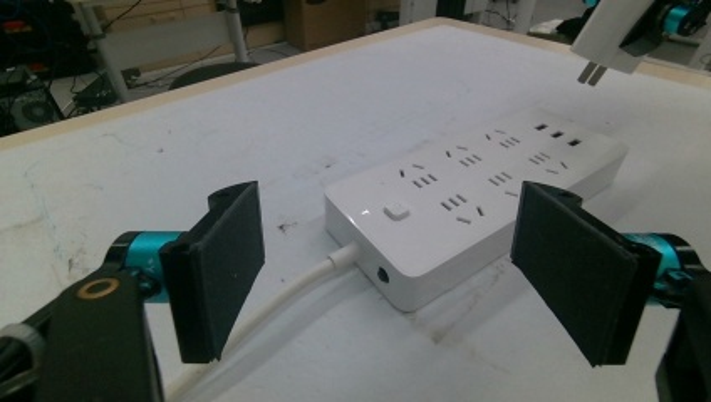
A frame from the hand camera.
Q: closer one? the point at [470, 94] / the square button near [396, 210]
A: Looks like the square button near [396, 210].
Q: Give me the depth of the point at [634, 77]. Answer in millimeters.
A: Depth: 444 mm.
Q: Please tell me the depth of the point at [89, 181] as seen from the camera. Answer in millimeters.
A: I'd say 282 mm.
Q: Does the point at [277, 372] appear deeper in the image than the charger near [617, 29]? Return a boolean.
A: False
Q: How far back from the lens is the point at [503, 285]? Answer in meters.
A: Looks like 0.206 m.
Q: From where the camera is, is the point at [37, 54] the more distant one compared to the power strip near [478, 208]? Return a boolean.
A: True
